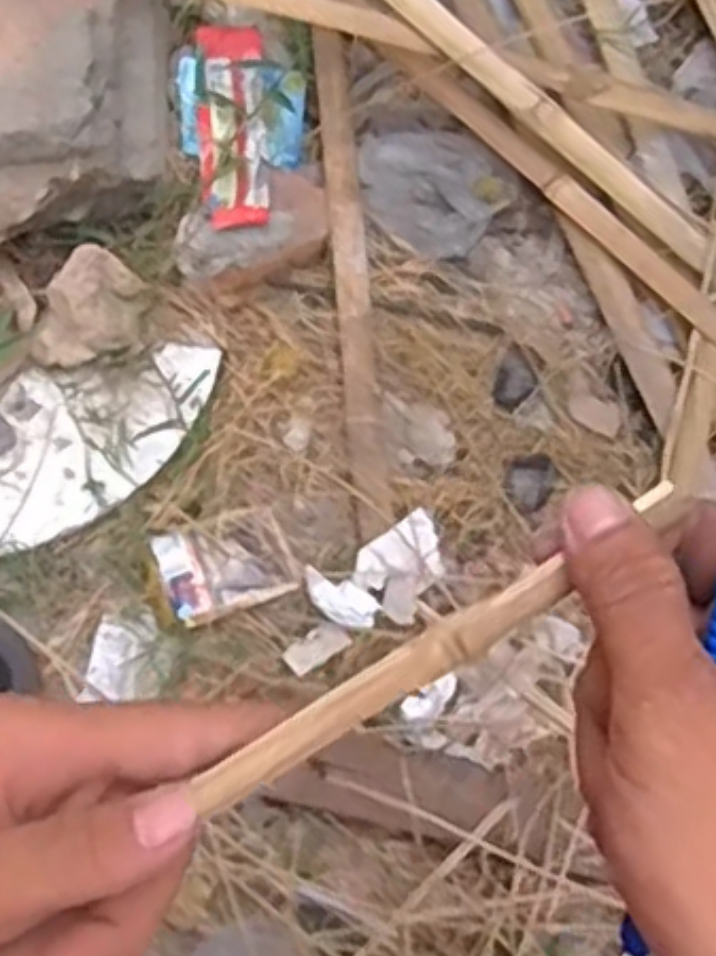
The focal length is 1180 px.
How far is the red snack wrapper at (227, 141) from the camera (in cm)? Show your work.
Edges: (227, 25), (236, 229)
Actual size ≈ 16.9 cm
Apparent size = √((236 - 227)² + (229 - 25)²) = 204 px
Distance = focal length × actual size / apparent size = 1180 × 16.9 / 204 = 97.8 cm
